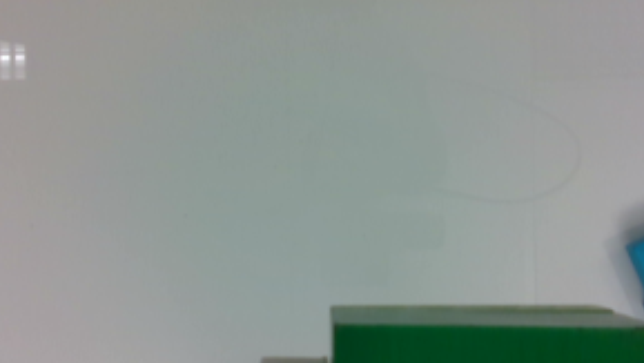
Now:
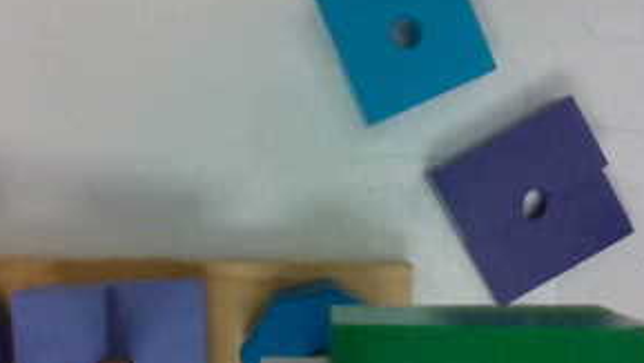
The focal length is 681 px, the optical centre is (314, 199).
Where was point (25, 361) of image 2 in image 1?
out of view
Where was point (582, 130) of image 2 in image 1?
out of view
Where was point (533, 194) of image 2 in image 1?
out of view
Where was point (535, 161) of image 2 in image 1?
out of view
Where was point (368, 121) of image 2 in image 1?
out of view
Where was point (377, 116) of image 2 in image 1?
out of view
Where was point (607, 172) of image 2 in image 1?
out of view
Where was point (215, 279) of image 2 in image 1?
out of view
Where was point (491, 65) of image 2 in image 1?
out of view
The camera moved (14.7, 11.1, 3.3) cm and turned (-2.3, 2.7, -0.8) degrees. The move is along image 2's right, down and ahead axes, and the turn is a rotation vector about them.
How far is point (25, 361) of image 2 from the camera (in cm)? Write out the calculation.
In image 1: out of view, so can't triangulate
Depth by eye ≈ 29.5 cm
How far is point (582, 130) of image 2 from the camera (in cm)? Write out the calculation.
In image 1: out of view, so can't triangulate
Depth by eye ≈ 34.5 cm
